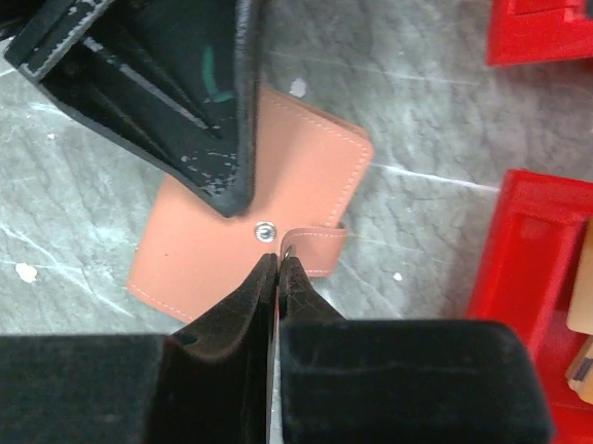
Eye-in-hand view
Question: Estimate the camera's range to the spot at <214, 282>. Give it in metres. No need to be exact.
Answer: approximately 0.17 metres

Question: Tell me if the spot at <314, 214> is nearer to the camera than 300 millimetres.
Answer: yes

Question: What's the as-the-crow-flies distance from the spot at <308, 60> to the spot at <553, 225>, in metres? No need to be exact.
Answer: approximately 0.11 metres

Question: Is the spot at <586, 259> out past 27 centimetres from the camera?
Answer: no

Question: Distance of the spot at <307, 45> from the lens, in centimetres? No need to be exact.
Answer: approximately 17 centimetres

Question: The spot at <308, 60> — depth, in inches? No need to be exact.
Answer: approximately 7 inches

